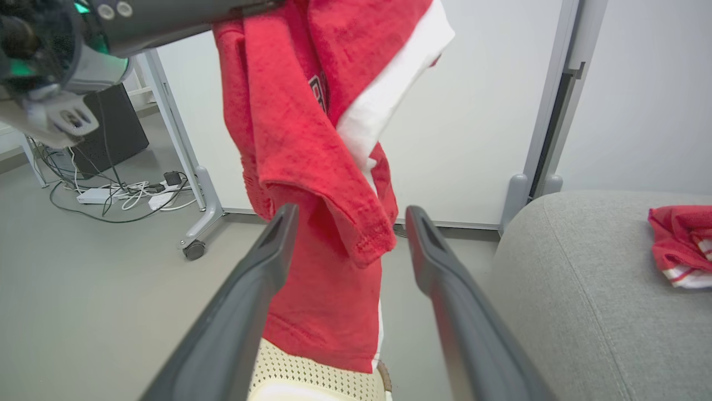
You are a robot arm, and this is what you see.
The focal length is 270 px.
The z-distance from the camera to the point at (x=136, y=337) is 64 centimeters.
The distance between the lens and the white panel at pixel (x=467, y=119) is 64 centimeters.
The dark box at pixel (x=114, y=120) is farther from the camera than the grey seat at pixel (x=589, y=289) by 139 centimeters.
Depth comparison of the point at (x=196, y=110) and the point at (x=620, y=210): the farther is the point at (x=196, y=110).
